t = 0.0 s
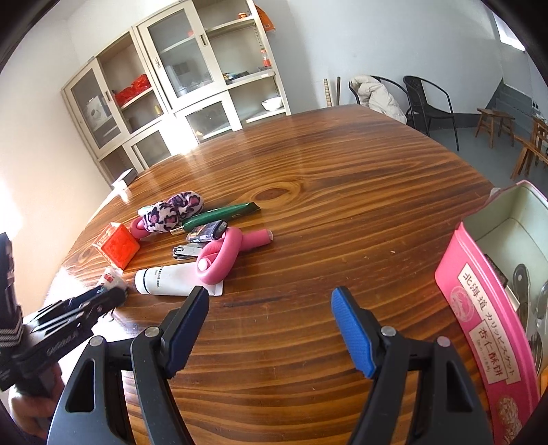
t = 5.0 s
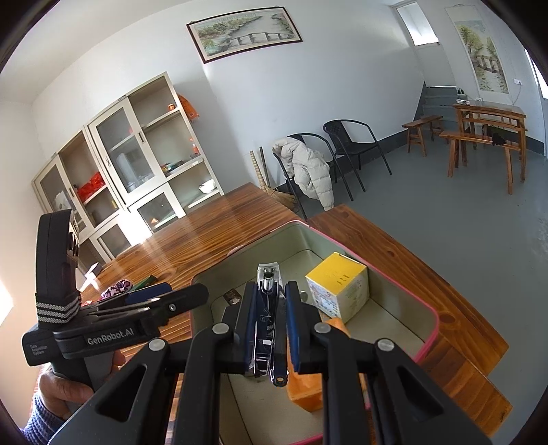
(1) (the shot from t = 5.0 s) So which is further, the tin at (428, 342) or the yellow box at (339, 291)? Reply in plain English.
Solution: Seen from the camera, of the tin at (428, 342) and the yellow box at (339, 291) the further one is the yellow box.
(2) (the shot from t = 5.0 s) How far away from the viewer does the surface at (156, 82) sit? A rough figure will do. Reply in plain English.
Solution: Relative to the camera, the surface at (156, 82) sits at a depth of 126 cm.
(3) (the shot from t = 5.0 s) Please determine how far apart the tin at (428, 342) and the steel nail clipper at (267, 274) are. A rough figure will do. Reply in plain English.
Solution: The distance of the tin at (428, 342) from the steel nail clipper at (267, 274) is about 13 cm.
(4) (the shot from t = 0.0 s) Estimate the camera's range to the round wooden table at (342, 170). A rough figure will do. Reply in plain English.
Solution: Along the camera's viewing axis, the round wooden table at (342, 170) is 27 cm out.
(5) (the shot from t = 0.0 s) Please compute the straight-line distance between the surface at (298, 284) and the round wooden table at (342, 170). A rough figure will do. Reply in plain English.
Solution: Taking depth into account, the surface at (298, 284) and the round wooden table at (342, 170) are 18 cm apart.
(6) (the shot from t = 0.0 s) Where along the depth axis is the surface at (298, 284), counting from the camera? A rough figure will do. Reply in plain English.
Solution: The depth of the surface at (298, 284) is 17 cm.
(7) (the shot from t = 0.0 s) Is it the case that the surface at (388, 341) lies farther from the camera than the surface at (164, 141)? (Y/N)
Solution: N.
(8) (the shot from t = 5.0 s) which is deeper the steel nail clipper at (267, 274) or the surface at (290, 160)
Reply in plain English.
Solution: Seen from the camera, of the steel nail clipper at (267, 274) and the surface at (290, 160) the further one is the surface at (290, 160).
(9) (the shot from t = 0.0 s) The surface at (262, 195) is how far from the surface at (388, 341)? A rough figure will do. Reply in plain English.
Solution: The distance of the surface at (388, 341) from the surface at (262, 195) is about 25 cm.
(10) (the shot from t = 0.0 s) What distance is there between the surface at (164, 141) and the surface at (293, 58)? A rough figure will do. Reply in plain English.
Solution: The surface at (293, 58) lies at a distance from the surface at (164, 141) of about 132 cm.
